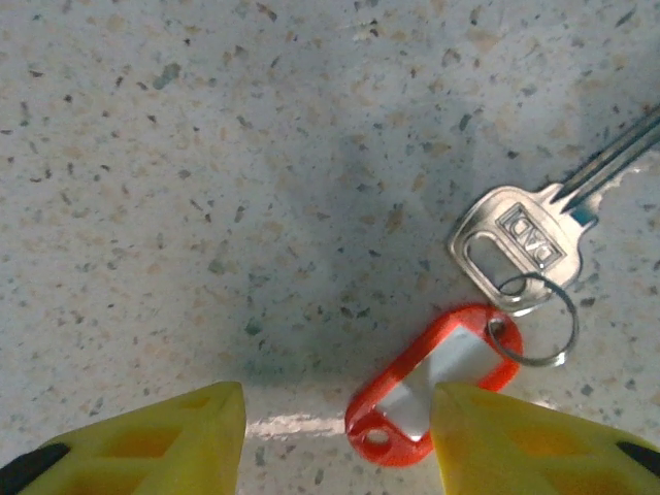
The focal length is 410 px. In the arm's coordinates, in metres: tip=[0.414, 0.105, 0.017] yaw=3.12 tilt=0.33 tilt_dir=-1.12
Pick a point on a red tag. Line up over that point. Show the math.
Red tag: at (415, 373)
Where the gripper would land: (340, 391)
Error right in the image: about 0.018 m
Error up in the image: about 0.005 m
Image right, in the arm's axes = (cos(yaw), sin(yaw)) = (cos(3.12), sin(3.12)) = (-1.000, 0.022)
Image up, in the arm's axes = (-sin(yaw), cos(yaw)) = (-0.022, -1.000)
Move = error right * image right + error up * image up = 0.018 * (-1.000, 0.022) + 0.005 * (-0.022, -1.000) = (-0.018, -0.005) m
Target = tip + move = (0.414, 0.105) + (-0.018, -0.005) = (0.396, 0.100) m
Distance to move = sqrt((-0.018)^2 + (-0.005)^2) = 0.019 m
Lined up before moving (within 0.02 m)? 0.019 < 0.02, so yes
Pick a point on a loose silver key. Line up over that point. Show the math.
Loose silver key: at (521, 248)
Where the gripper would land: (340, 391)
Error right in the image: about 0.038 m
Error up in the image: about 0.036 m
Image right, in the arm's axes = (cos(yaw), sin(yaw)) = (cos(3.12), sin(3.12)) = (-1.000, 0.022)
Image up, in the arm's axes = (-sin(yaw), cos(yaw)) = (-0.022, -1.000)
Move = error right * image right + error up * image up = 0.038 * (-1.000, 0.022) + 0.036 * (-0.022, -1.000) = (-0.039, -0.035) m
Target = tip + move = (0.414, 0.105) + (-0.039, -0.035) = (0.375, 0.070) m
Distance to move = sqrt((-0.039)^2 + (-0.035)^2) = 0.052 m
Lined up before moving (within 0.02 m)? 0.052 >= 0.02, so no
